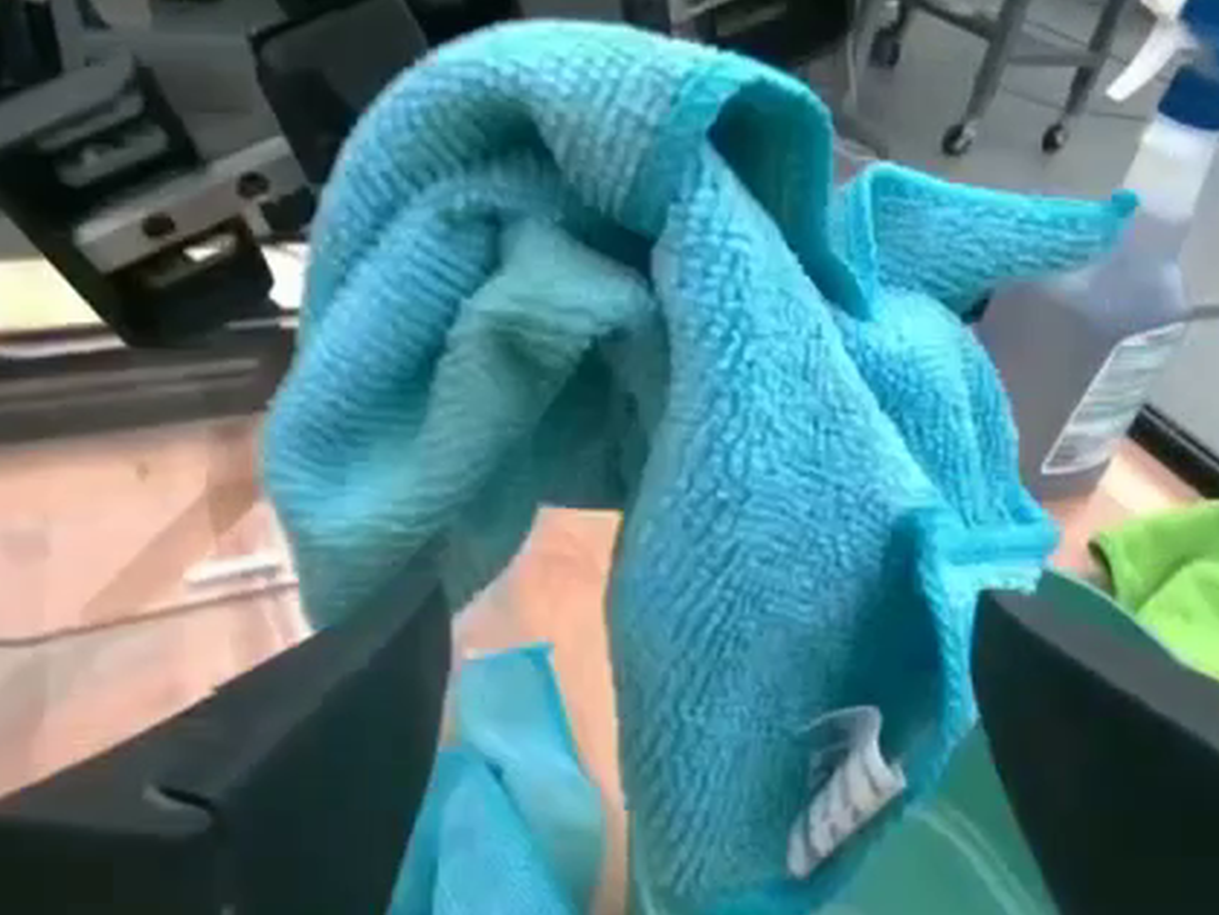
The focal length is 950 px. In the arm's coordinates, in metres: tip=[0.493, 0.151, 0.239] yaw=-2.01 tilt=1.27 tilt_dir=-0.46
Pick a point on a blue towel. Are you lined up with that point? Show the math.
Blue towel: pixel (639, 332)
Where the gripper would land, going straight down: (720, 615)
Offset right in the picture ≈ -0.011 m
Offset up in the picture ≈ 0.020 m
Picture right, in the arm's axes = (cos(yaw), sin(yaw)) = (cos(-2.01), sin(-2.01)) = (-0.425, -0.905)
Picture up, in the arm's axes = (-sin(yaw), cos(yaw)) = (0.905, -0.425)
Move = offset right × picture right + offset up × picture up = -0.011 × (-0.425, -0.905) + 0.020 × (0.905, -0.425) = (0.023, 0.001) m
Goal = tip + move = (0.493, 0.151) + (0.023, 0.001) = (0.516, 0.152) m
Length of the move = √(0.023² + 0.001²) = 0.023 m
Lined up (within 0.02 m)? 0.023 ≥ 0.02, so no
